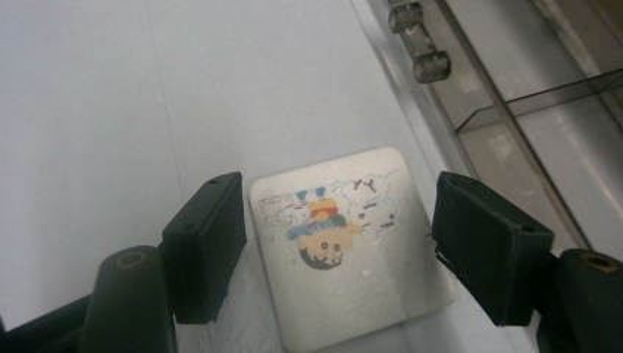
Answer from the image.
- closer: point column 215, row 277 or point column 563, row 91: point column 215, row 277
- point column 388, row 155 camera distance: 4.6 inches
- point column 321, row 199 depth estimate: 4.3 inches
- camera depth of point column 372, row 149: 4.7 inches
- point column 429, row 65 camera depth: 4.6 inches
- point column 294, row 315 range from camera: 3.9 inches
